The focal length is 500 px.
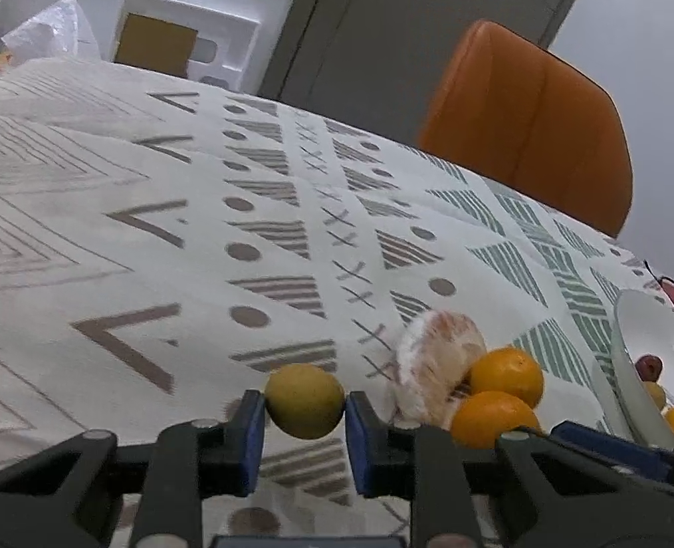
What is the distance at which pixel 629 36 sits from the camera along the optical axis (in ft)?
3.872

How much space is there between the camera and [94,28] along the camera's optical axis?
1.342 metres

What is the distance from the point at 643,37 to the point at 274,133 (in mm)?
1345

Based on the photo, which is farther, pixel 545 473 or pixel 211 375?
pixel 211 375

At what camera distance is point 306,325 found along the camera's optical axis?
0.230 m

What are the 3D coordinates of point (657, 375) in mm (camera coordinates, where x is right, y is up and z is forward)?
(244, -75, 313)

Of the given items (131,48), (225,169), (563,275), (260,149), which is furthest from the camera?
(131,48)

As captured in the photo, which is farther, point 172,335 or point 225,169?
point 225,169

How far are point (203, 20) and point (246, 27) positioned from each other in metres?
0.141

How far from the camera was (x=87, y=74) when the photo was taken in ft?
1.148

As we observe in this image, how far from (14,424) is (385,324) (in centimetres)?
18.0

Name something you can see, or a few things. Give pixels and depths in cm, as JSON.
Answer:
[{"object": "small yellow-green fruit", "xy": [304, 399], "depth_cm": 13.6}]

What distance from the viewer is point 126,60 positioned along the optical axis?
138.4 cm

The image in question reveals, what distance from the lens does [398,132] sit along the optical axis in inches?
67.99

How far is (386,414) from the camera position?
212mm

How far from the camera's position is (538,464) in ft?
0.287

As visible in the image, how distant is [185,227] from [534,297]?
25.0 centimetres

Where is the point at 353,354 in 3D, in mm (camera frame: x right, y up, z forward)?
(8, -37, 228)
